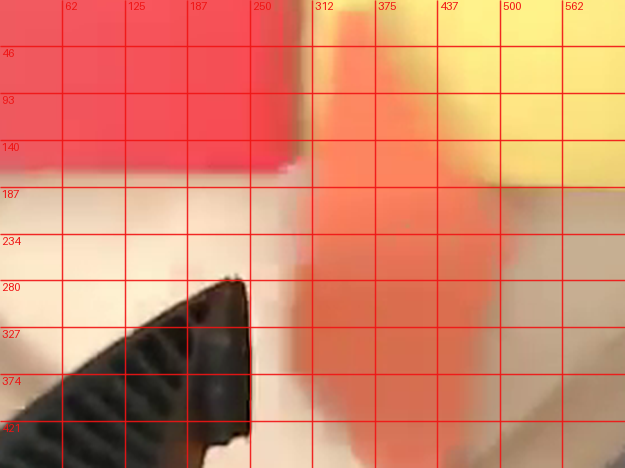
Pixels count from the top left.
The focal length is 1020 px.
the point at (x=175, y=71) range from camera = 12.8 centimeters.
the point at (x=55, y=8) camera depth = 12.5 centimeters.
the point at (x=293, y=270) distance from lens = 14.6 centimeters.
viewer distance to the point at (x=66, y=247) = 14.3 centimeters.
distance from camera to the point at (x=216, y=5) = 12.6 centimeters.
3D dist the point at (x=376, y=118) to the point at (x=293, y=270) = 2.9 centimeters.
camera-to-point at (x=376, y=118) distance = 12.8 centimeters.
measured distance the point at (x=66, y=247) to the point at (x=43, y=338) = 1.4 centimeters.
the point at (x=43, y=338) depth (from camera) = 14.7 centimeters.
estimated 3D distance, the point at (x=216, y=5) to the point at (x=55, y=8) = 2.0 centimeters.
